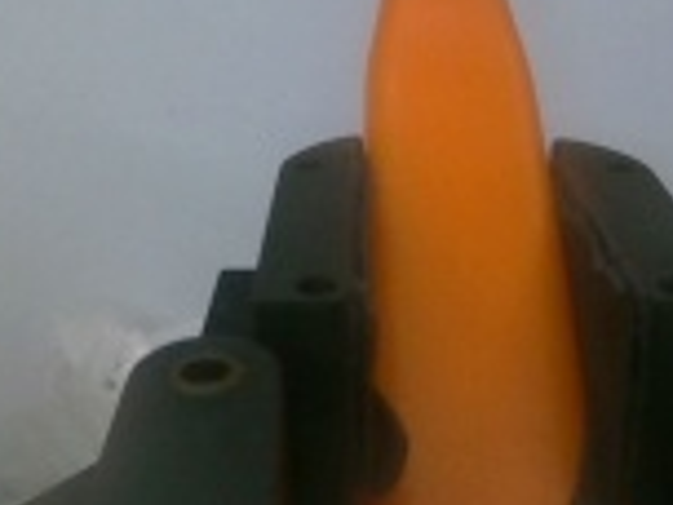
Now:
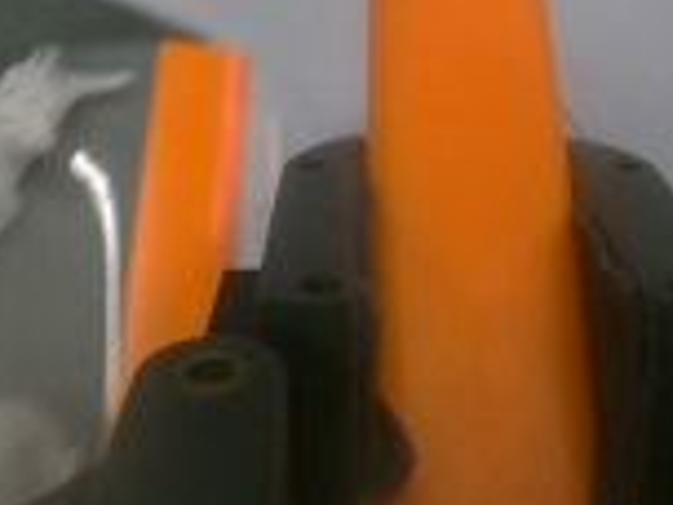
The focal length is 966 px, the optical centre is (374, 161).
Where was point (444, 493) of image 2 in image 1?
moved
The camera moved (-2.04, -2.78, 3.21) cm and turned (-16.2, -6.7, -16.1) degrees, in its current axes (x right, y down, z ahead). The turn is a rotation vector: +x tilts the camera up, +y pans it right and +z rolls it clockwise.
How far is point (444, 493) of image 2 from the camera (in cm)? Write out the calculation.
Match in image 1: it moved, so can't triangulate
Depth ≈ 8.2 cm
